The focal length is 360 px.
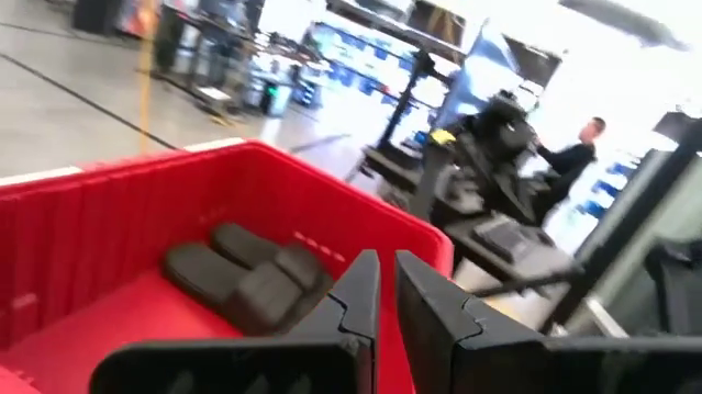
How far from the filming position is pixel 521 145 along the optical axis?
531mm

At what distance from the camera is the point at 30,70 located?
3.062 metres

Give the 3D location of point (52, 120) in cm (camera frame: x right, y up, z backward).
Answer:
(-210.9, 54.2, -249.6)

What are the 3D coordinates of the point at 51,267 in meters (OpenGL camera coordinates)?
(-0.325, -0.076, -0.382)

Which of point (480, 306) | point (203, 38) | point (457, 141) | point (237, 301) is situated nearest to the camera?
point (480, 306)

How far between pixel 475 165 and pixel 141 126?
123.01 inches

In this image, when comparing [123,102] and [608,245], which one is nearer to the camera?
[608,245]

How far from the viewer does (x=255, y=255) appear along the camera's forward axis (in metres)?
0.643

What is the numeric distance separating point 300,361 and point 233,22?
477.2 centimetres

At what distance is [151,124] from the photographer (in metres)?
3.078

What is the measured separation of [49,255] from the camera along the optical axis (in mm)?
374

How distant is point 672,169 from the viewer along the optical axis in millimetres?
616

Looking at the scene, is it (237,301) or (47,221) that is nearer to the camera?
(47,221)

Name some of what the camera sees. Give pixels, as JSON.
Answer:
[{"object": "person", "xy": [576, 154]}]

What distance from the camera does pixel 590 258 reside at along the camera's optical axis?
68.7 cm

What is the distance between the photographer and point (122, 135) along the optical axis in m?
2.695

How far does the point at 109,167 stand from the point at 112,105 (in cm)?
332.8

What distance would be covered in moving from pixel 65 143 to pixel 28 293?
249.7 centimetres
